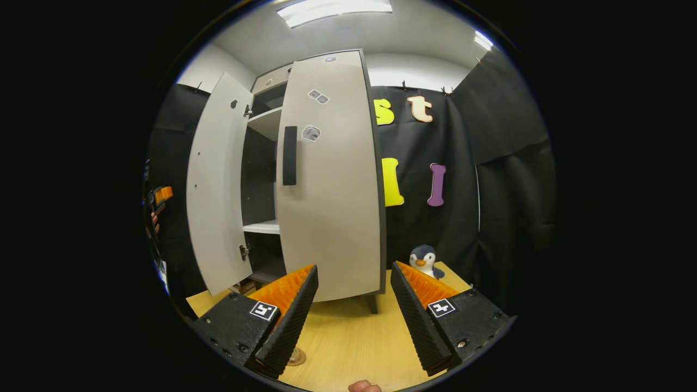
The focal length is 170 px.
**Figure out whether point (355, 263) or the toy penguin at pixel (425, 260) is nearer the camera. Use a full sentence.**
Comparing the toy penguin at pixel (425, 260) with point (355, 263), the nearer to the camera is point (355, 263).

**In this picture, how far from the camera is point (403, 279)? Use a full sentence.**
From where the picture was taken, point (403, 279) is about 11.2 centimetres away.

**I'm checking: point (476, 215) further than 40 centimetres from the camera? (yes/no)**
yes

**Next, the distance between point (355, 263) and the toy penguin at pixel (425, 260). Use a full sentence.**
The distance from point (355, 263) to the toy penguin at pixel (425, 260) is 25.0 centimetres.

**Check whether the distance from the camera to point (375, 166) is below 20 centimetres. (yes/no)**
no

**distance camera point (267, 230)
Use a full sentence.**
In this image, the depth of point (267, 230) is roughly 44.9 centimetres.

